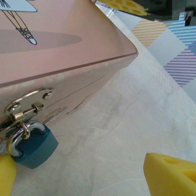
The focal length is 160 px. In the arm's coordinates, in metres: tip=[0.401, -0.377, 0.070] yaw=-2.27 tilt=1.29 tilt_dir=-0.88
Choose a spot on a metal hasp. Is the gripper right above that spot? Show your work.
Metal hasp: at (28, 106)
Where the gripper would land: (46, 185)
Offset right in the picture ≈ -0.039 m
Offset up in the picture ≈ 0.006 m
Picture right, in the arm's axes = (cos(yaw), sin(yaw)) = (cos(-2.27), sin(-2.27)) = (-0.644, -0.765)
Picture up, in the arm's axes = (-sin(yaw), cos(yaw)) = (0.765, -0.644)
Move = offset right * picture right + offset up * picture up = -0.039 * (-0.644, -0.765) + 0.006 * (0.765, -0.644) = (0.030, 0.026) m
Target = tip + move = (0.401, -0.377) + (0.030, 0.026) = (0.431, -0.351) m
Length of the move = sqrt(0.030^2 + 0.026^2) = 0.040 m
Lined up (within 0.02 m)? 0.040 >= 0.02, so no
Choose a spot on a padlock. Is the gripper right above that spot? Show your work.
Padlock: at (35, 146)
Where the gripper would land: (46, 185)
Offset right in the picture ≈ -0.026 m
Offset up in the picture ≈ 0.003 m
Picture right, in the arm's axes = (cos(yaw), sin(yaw)) = (cos(-2.27), sin(-2.27)) = (-0.644, -0.765)
Picture up, in the arm's axes = (-sin(yaw), cos(yaw)) = (0.765, -0.644)
Move = offset right * picture right + offset up * picture up = -0.026 * (-0.644, -0.765) + 0.003 * (0.765, -0.644) = (0.019, 0.018) m
Target = tip + move = (0.401, -0.377) + (0.019, 0.018) = (0.420, -0.359) m
Length of the move = sqrt(0.019^2 + 0.018^2) = 0.026 m
Lined up (within 0.02 m)? 0.026 >= 0.02, so no
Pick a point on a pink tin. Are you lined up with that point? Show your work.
Pink tin: at (73, 41)
Where the gripper would land: (46, 185)
Offset right in the picture ≈ -0.029 m, after correcting for the viewing angle (in raw pixels, the point is right of the landing spot)
Offset up in the picture ≈ 0.046 m
Picture right, in the arm's axes = (cos(yaw), sin(yaw)) = (cos(-2.27), sin(-2.27)) = (-0.644, -0.765)
Picture up, in the arm's axes = (-sin(yaw), cos(yaw)) = (0.765, -0.644)
Move = offset right * picture right + offset up * picture up = -0.029 * (-0.644, -0.765) + 0.046 * (0.765, -0.644) = (0.054, -0.007) m
Target = tip + move = (0.401, -0.377) + (0.054, -0.007) = (0.455, -0.384) m
Length of the move = sqrt(0.054^2 + (-0.007)^2) = 0.054 m
Lined up (within 0.02 m)? 0.054 >= 0.02, so no
